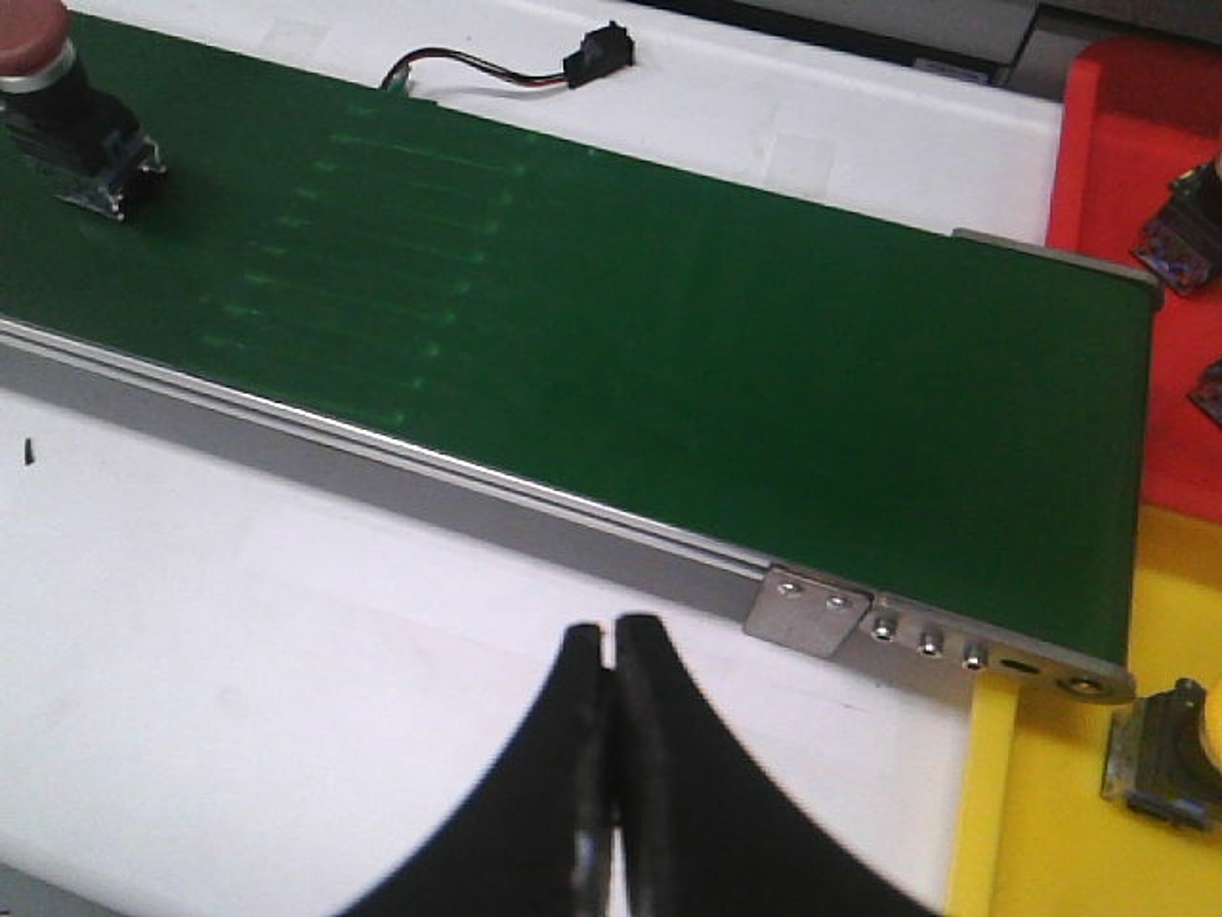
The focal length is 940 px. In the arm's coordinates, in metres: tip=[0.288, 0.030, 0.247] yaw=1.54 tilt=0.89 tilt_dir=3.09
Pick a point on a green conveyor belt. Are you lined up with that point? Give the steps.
Green conveyor belt: at (884, 405)
Going straight down, the gripper lands at: (614, 861)
Error right in the picture ≈ 0.096 m
Error up in the picture ≈ 0.143 m
Picture right, in the arm's axes = (cos(yaw), sin(yaw)) = (cos(1.54), sin(1.54)) = (0.031, 1.000)
Picture up, in the arm's axes = (-sin(yaw), cos(yaw)) = (-1.000, 0.031)
Move = error right * picture right + error up * picture up = 0.096 * (0.031, 1.000) + 0.143 * (-1.000, 0.031) = (-0.140, 0.100) m
Target = tip + move = (0.288, 0.030) + (-0.140, 0.100) = (0.148, 0.130) m
Length of the move = sqrt((-0.140)^2 + 0.100^2) = 0.172 m
Lined up (within 0.02 m)? 0.172 >= 0.02, so no
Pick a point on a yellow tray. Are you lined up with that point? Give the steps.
Yellow tray: at (1051, 849)
Going straight down, the gripper lands at: (614, 861)
Error right in the picture ≈ 0.149 m
Error up in the picture ≈ 0.011 m
Picture right, in the arm's axes = (cos(yaw), sin(yaw)) = (cos(1.54), sin(1.54)) = (0.031, 1.000)
Picture up, in the arm's axes = (-sin(yaw), cos(yaw)) = (-1.000, 0.031)
Move = error right * picture right + error up * picture up = 0.149 * (0.031, 1.000) + 0.011 * (-1.000, 0.031) = (-0.006, 0.149) m
Target = tip + move = (0.288, 0.030) + (-0.006, 0.149) = (0.282, 0.179) m
Length of the move = sqrt((-0.006)^2 + 0.149^2) = 0.149 m
Lined up (within 0.02 m)? 0.149 >= 0.02, so no
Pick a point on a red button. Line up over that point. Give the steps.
Red button: at (44, 46)
Going straight down, the gripper lands at: (614, 861)
Error right in the picture ≈ -0.177 m
Error up in the picture ≈ 0.227 m
Picture right, in the arm's axes = (cos(yaw), sin(yaw)) = (cos(1.54), sin(1.54)) = (0.031, 1.000)
Picture up, in the arm's axes = (-sin(yaw), cos(yaw)) = (-1.000, 0.031)
Move = error right * picture right + error up * picture up = -0.177 * (0.031, 1.000) + 0.227 * (-1.000, 0.031) = (-0.232, -0.170) m
Target = tip + move = (0.288, 0.030) + (-0.232, -0.170) = (0.056, -0.140) m
Length of the move = sqrt((-0.232)^2 + (-0.170)^2) = 0.288 m
Lined up before moving (within 0.02 m)? 0.288 >= 0.02, so no
